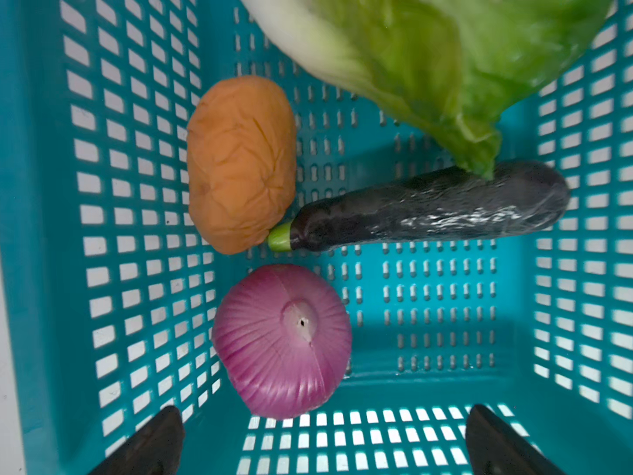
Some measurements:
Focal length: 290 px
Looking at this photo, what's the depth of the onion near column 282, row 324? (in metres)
0.137 metres

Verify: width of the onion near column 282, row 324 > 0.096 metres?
no

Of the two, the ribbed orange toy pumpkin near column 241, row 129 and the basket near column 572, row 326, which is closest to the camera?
the ribbed orange toy pumpkin

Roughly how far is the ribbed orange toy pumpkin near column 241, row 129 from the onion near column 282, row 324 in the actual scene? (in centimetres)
8.4 centimetres

